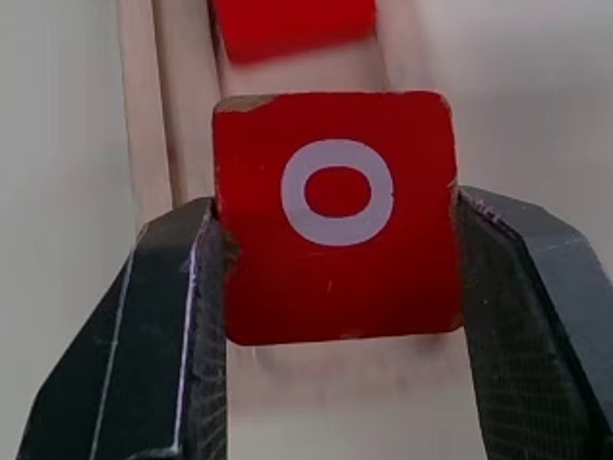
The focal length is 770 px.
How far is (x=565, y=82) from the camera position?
0.155 meters

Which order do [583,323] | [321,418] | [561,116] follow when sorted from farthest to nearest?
[561,116] → [321,418] → [583,323]

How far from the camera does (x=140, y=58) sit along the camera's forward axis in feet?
0.493

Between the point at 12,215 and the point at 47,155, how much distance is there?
0.014 metres

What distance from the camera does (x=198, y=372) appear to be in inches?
2.65

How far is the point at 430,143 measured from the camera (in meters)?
0.102

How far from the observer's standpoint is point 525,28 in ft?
0.521

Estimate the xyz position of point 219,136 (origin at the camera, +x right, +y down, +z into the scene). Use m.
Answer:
(-0.011, -0.012, 0.099)

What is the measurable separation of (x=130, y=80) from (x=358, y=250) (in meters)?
0.072

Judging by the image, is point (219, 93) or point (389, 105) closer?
point (389, 105)

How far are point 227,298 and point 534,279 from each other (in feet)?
0.136

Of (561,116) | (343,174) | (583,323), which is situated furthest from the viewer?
(561,116)

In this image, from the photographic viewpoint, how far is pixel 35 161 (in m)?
0.149

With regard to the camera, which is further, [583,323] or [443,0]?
[443,0]

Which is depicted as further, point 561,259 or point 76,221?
point 76,221

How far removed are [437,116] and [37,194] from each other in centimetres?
8.4

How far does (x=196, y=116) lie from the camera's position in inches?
5.78

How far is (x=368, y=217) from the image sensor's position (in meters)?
0.100

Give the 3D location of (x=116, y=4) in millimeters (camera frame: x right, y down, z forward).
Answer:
(-40, -47, 155)

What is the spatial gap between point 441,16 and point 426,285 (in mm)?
78

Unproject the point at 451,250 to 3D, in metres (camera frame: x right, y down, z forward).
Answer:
(0.019, 0.003, 0.102)

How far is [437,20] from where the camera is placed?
0.521 ft

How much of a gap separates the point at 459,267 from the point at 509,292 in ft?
0.076
